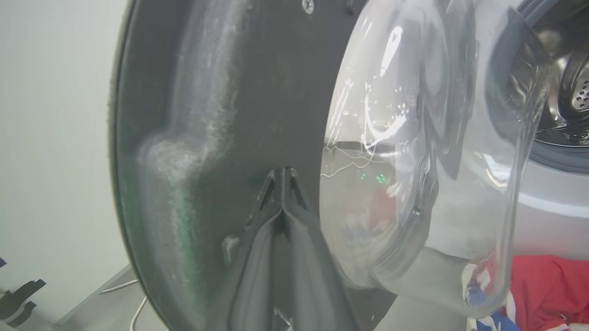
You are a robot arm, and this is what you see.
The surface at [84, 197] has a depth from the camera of 613 millimeters.
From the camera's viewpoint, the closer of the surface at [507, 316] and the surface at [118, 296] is the surface at [507, 316].
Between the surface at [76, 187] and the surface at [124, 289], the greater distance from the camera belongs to the surface at [124, 289].
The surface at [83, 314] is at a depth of 715 millimeters.
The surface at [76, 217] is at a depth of 612 millimeters.
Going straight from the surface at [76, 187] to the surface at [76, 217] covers 90 millimeters.
